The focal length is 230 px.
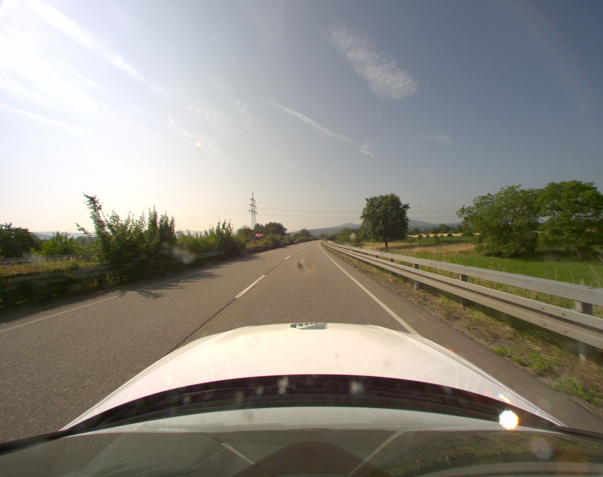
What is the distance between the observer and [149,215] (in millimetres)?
11210

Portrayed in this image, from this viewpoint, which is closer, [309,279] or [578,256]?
[309,279]

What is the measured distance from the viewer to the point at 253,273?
10.7m

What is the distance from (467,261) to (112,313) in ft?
144

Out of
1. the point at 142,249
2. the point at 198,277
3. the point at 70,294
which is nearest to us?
the point at 70,294

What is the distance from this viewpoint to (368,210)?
6577 centimetres

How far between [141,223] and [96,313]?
20.2 ft

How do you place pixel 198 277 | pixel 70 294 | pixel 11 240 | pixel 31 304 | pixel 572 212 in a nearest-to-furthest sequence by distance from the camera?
pixel 31 304, pixel 70 294, pixel 198 277, pixel 572 212, pixel 11 240

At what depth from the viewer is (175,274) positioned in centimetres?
1104

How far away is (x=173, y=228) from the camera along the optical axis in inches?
456

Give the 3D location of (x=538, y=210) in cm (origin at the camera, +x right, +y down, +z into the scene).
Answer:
(3831, -439, 3713)

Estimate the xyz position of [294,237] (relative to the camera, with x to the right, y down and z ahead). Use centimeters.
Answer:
(-380, 7, 7420)

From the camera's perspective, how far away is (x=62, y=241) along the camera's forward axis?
23.7 metres

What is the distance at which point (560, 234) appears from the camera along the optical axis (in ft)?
118

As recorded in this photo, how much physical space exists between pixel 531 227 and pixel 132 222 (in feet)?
165

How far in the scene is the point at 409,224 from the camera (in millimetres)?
65144

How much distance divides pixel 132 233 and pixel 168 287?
284 centimetres

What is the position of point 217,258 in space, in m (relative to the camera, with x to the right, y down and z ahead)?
(-6.97, 1.67, 17.85)

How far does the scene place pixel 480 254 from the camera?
4387 cm

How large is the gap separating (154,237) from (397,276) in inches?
423

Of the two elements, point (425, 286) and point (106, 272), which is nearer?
point (425, 286)

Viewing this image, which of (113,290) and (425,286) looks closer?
(425,286)

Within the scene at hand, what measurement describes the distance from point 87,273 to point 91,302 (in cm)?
193
